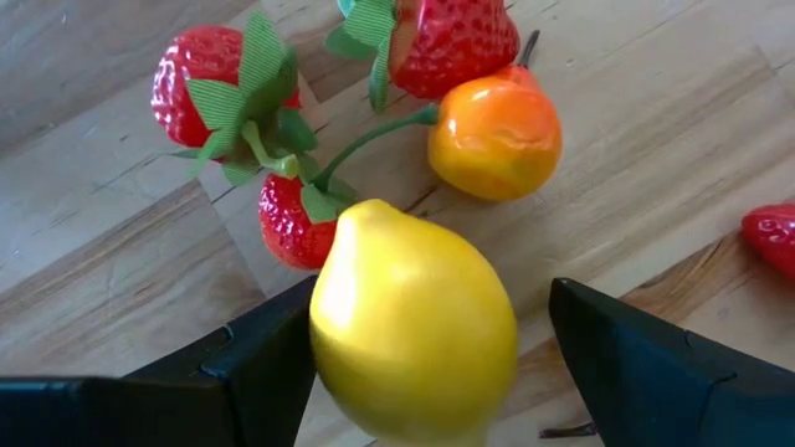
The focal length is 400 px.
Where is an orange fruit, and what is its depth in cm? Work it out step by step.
Pixel: (493, 134)
Endpoints: (429, 163), (556, 117)
Span in the image = √((556 − 429)² + (163 − 117)²) = 135 px
Physical span ≈ 2.9 cm
Depth = focal length × physical span ÷ span in the image = 400 × 2.9 ÷ 135 = 8.6 cm
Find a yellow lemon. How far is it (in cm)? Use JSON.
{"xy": [414, 325], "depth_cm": 7.1}
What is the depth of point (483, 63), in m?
0.090
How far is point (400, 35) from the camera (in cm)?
8.9
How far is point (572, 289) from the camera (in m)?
0.091
